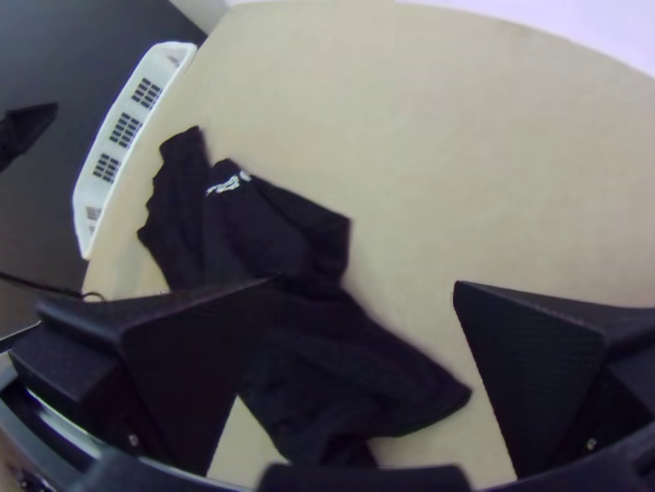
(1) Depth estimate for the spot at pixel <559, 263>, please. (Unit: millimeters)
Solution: Roughly 187mm.
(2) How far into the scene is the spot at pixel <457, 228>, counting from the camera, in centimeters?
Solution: I'd say 23.3cm.
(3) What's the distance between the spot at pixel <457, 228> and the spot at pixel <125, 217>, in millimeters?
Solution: It's about 564mm.
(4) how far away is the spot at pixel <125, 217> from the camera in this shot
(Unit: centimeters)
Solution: The spot at pixel <125, 217> sits about 50.8cm away.
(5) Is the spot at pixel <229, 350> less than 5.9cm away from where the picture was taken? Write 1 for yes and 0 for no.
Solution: 0
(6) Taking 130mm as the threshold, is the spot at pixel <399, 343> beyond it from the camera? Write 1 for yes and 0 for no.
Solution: 1
